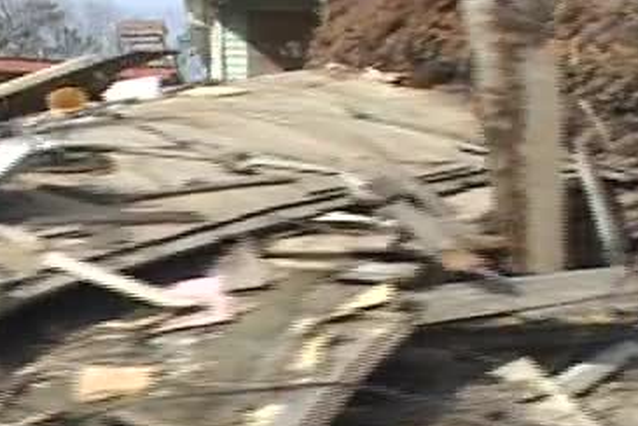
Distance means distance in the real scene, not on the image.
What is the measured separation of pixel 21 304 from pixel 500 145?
9.11 ft

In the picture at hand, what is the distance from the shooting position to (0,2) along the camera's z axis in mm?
55519

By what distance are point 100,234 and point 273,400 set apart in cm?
152

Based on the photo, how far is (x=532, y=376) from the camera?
7054 mm

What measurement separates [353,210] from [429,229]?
0.41m

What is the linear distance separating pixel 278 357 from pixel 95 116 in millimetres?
3899

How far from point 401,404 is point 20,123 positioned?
3699 millimetres

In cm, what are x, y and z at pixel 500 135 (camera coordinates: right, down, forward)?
(97, -42, 797)

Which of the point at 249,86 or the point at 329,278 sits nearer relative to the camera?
the point at 329,278

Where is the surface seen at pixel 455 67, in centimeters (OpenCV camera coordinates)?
(100, -107, 1092)

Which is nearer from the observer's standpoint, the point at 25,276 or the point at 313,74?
the point at 25,276

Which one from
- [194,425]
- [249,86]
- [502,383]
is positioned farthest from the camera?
[249,86]

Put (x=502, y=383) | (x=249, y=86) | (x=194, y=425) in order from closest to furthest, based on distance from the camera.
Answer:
(x=194, y=425)
(x=502, y=383)
(x=249, y=86)

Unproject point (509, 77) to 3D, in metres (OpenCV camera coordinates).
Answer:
(1.01, -0.72, 7.89)

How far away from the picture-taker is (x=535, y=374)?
7074mm

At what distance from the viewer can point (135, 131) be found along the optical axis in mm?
8979

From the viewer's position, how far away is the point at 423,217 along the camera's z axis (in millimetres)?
7653

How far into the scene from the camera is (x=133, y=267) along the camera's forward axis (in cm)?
697

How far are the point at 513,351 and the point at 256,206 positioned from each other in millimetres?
1485

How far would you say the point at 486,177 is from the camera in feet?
28.7

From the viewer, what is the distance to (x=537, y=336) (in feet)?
24.1

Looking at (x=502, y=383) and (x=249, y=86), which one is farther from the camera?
(x=249, y=86)

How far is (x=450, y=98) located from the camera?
35.0 feet
